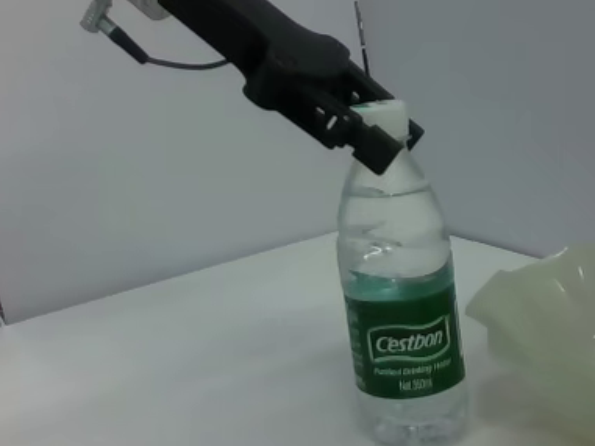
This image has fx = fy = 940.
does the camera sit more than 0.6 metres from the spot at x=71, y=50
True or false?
true
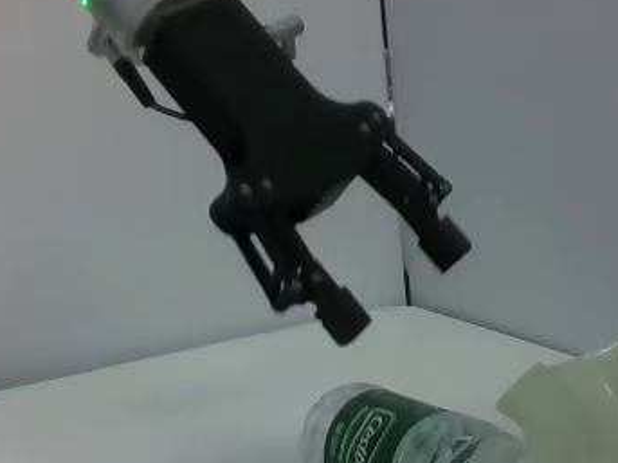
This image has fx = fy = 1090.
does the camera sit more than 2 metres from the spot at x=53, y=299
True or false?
false
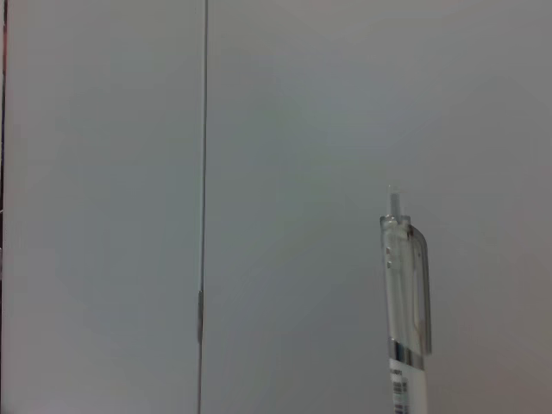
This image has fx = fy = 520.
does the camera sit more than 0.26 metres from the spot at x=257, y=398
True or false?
true
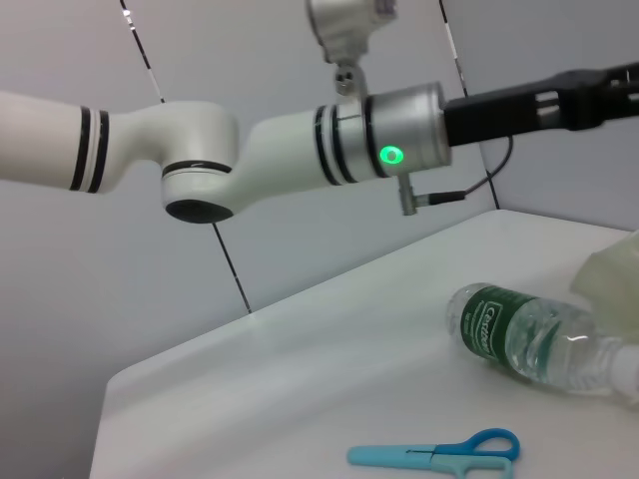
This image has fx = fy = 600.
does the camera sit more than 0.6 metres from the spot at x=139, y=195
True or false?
true
